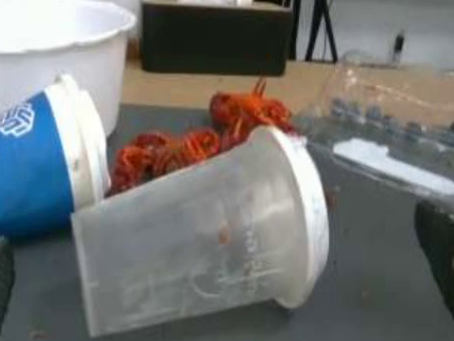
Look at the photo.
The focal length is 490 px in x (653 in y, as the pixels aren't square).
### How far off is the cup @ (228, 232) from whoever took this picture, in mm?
278

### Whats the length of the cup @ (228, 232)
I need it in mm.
146

